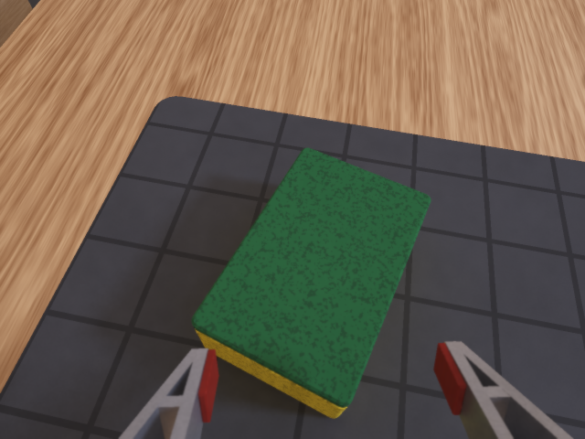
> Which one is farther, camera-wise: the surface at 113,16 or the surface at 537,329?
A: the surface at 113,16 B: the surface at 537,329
A
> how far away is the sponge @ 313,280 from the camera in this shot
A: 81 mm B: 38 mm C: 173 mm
C
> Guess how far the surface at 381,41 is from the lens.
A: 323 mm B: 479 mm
A
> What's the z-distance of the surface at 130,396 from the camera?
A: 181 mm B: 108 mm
A
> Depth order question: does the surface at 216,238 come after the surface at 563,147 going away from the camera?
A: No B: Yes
A
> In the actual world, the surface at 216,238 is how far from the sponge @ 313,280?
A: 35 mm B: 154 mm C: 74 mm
C
